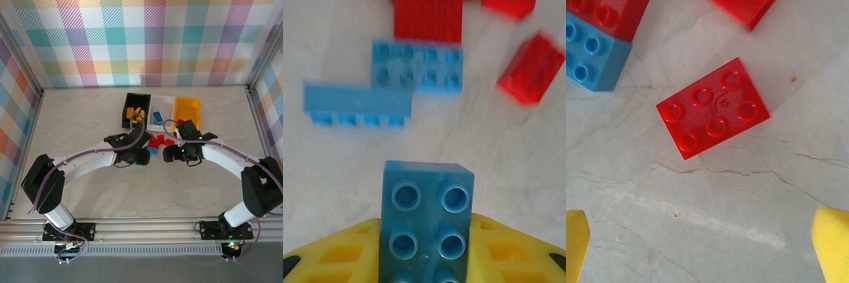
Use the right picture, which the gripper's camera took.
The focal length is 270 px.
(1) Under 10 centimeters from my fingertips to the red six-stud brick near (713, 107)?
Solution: Yes
